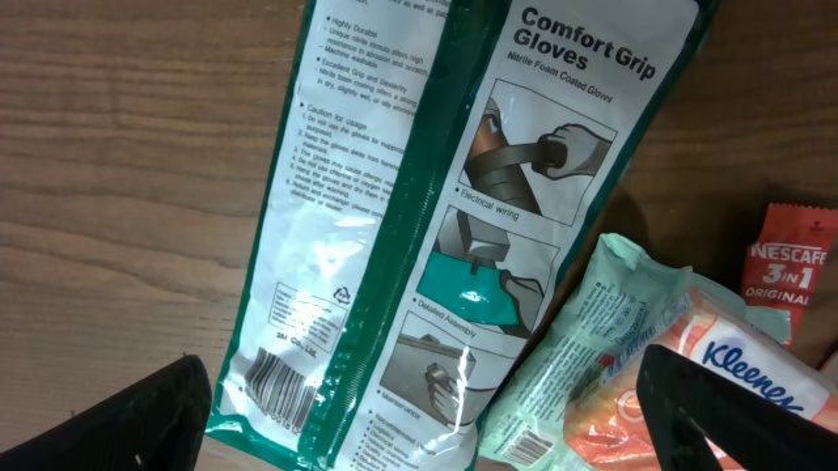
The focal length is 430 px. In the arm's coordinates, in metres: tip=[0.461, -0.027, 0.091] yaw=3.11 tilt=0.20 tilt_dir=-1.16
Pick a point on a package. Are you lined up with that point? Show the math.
Package: at (787, 255)
Where the gripper would land: (432, 275)
Error right in the picture ≈ 0.137 m
Error up in the picture ≈ 0.010 m
Picture right, in the arm's axes = (cos(yaw), sin(yaw)) = (cos(3.11), sin(3.11)) = (-1.000, 0.032)
Picture up, in the arm's axes = (-sin(yaw), cos(yaw)) = (-0.032, -1.000)
Move = error right · picture right + error up · picture up = 0.137 · (-1.000, 0.032) + 0.010 · (-0.032, -1.000) = (-0.137, -0.006) m
New position = tip + move = (0.461, -0.027) + (-0.137, -0.006) = (0.324, -0.033) m
Distance to move = √((-0.137)² + (-0.006)²) = 0.137 m
Lined up (within 0.02 m)? 0.137 ≥ 0.02, so no
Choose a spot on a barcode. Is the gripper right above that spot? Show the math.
Barcode: at (280, 393)
Where the gripper would land: (432, 275)
Error right in the picture ≈ -0.072 m
Error up in the picture ≈ -0.066 m
Picture right, in the arm's axes = (cos(yaw), sin(yaw)) = (cos(3.11), sin(3.11)) = (-1.000, 0.032)
Picture up, in the arm's axes = (-sin(yaw), cos(yaw)) = (-0.032, -1.000)
Move = error right · picture right + error up · picture up = -0.072 · (-1.000, 0.032) + (-0.066) · (-0.032, -1.000) = (0.074, 0.064) m
New position = tip + move = (0.461, -0.027) + (0.074, 0.064) = (0.535, 0.037) m
Distance to move = √(0.074² + 0.064²) = 0.098 m
Lined up (within 0.02 m)? 0.098 ≥ 0.02, so no
